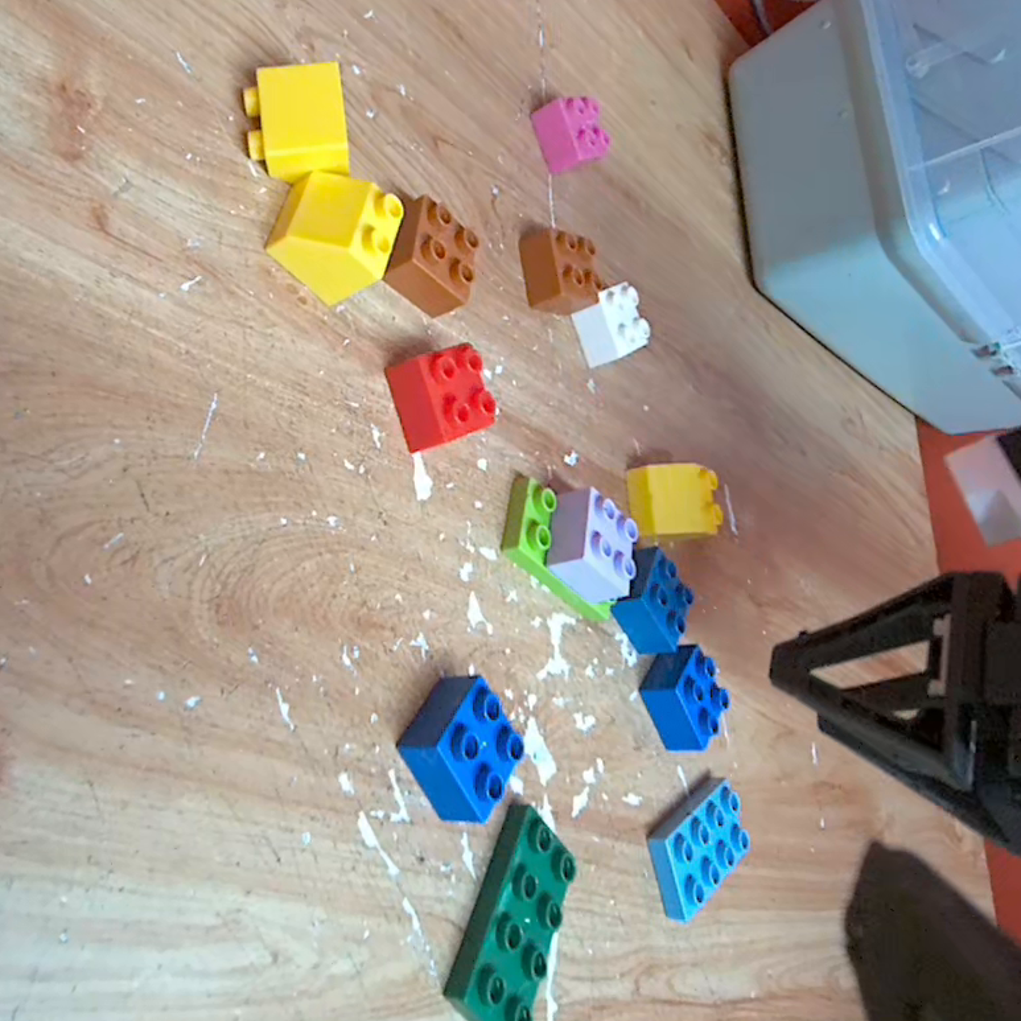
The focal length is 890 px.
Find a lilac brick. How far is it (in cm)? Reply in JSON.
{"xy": [592, 527], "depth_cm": 35.9}
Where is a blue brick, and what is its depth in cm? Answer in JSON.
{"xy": [458, 748], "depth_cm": 28.7}
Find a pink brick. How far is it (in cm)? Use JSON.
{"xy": [573, 136], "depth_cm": 45.0}
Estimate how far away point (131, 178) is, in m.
0.277
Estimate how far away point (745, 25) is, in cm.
75.4
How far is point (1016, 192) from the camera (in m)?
0.510
